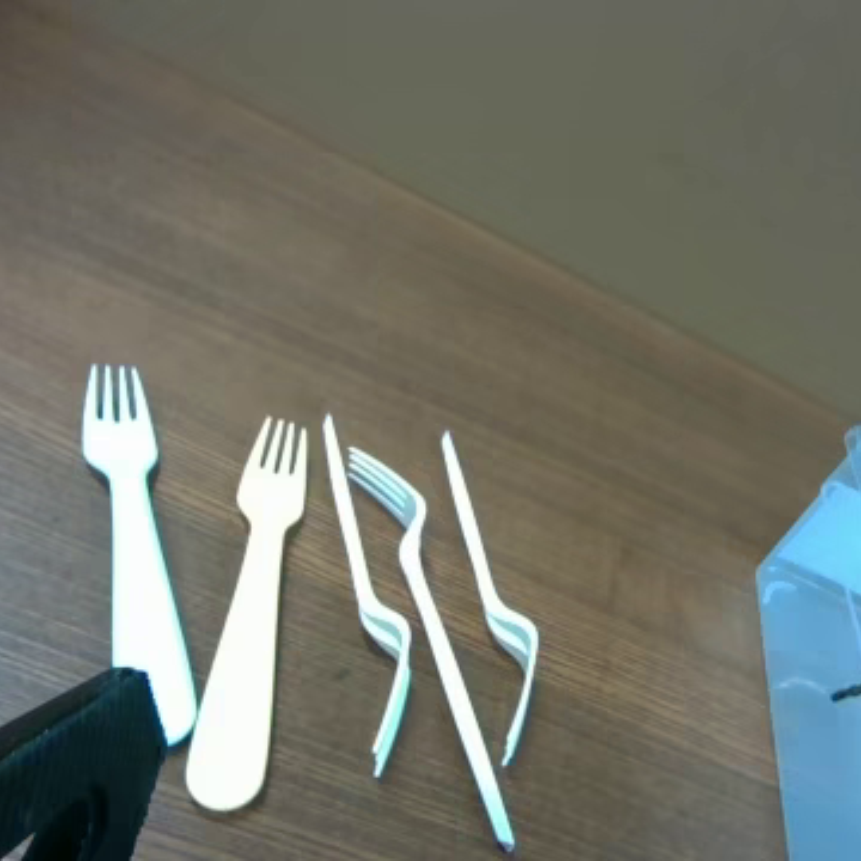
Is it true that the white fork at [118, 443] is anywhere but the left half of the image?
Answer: No.
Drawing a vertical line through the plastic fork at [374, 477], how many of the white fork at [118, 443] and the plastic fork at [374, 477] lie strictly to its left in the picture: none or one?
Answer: One.
